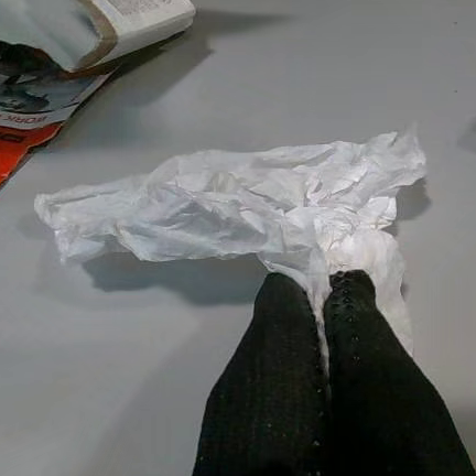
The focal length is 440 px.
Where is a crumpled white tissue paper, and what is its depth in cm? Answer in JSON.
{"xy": [249, 206], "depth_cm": 11.0}
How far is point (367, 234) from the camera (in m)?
0.112
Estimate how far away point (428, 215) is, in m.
0.126
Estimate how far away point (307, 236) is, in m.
0.105
